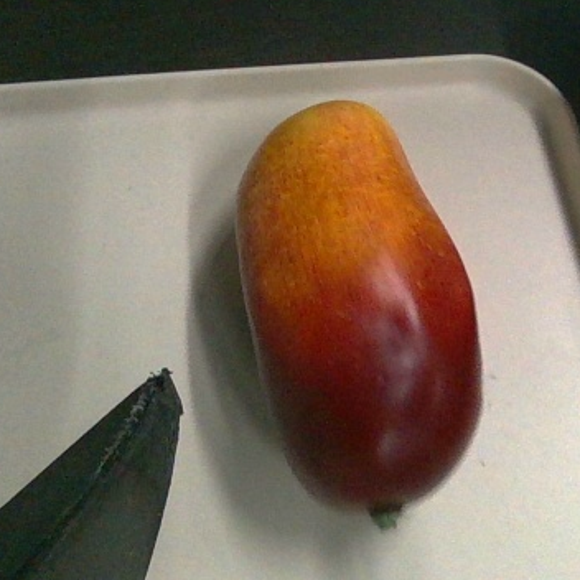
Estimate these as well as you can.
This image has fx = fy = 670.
<question>Hey, how wide's the dark red mango at (358, 307), in inches?</question>
<answer>roughly 2.2 inches</answer>
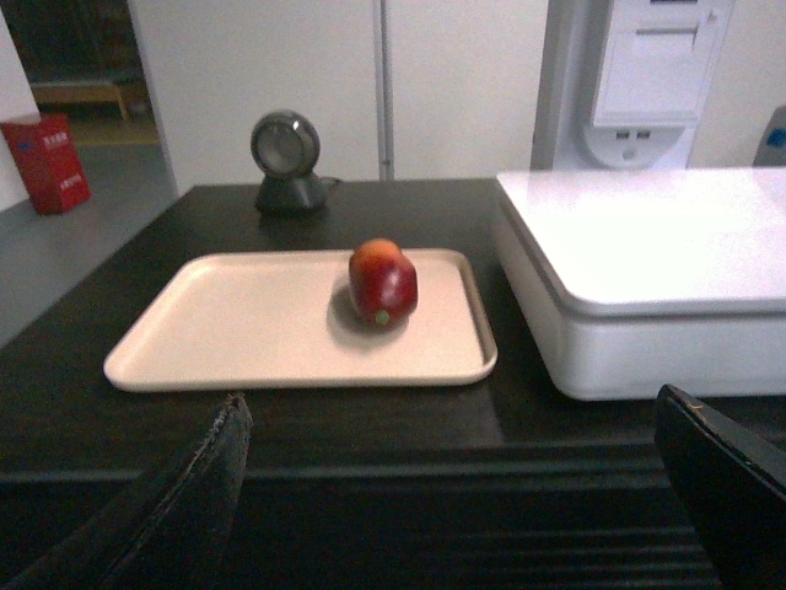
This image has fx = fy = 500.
<question>Hey, how wide's the mango at (385, 285), in inches?</question>
<answer>roughly 2.2 inches</answer>
